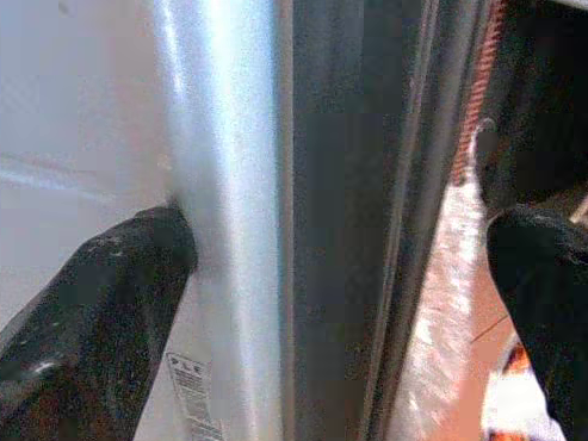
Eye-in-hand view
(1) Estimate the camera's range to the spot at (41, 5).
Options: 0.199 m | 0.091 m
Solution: 0.091 m
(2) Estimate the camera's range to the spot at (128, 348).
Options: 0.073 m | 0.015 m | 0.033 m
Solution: 0.073 m
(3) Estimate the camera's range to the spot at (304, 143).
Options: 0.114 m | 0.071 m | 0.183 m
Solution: 0.114 m
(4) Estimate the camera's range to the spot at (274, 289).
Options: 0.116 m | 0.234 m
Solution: 0.116 m
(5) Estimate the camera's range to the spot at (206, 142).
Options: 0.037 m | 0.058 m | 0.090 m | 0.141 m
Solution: 0.090 m
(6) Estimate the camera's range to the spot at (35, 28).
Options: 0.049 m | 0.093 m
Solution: 0.093 m
